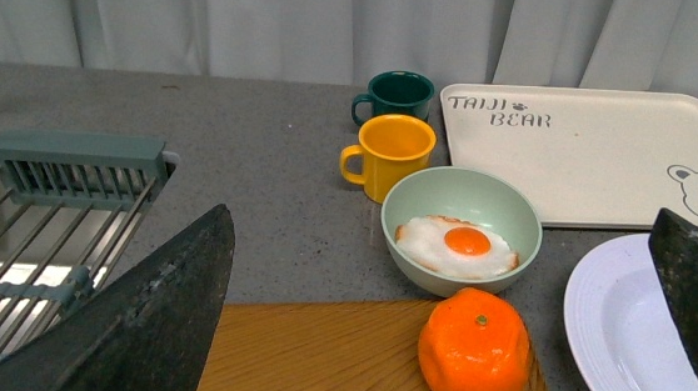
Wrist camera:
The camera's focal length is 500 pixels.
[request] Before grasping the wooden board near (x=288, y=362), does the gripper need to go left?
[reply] yes
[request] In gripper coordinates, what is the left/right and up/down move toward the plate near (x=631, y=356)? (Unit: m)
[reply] 0.175 m right, 0.275 m down
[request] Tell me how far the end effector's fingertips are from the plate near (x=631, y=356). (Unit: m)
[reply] about 0.366 m
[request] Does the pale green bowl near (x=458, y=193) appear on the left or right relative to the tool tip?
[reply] right
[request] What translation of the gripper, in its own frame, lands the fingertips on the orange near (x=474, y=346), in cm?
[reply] 4.3 cm right, 20.9 cm down, 12.6 cm forward
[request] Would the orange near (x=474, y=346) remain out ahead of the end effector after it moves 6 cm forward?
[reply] yes
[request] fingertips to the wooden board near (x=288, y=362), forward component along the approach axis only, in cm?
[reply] about 14.6 cm
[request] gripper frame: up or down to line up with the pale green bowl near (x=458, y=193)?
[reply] down
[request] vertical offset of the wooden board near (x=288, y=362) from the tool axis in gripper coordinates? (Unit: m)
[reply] 0.253 m down
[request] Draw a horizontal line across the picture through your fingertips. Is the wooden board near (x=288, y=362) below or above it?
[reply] below
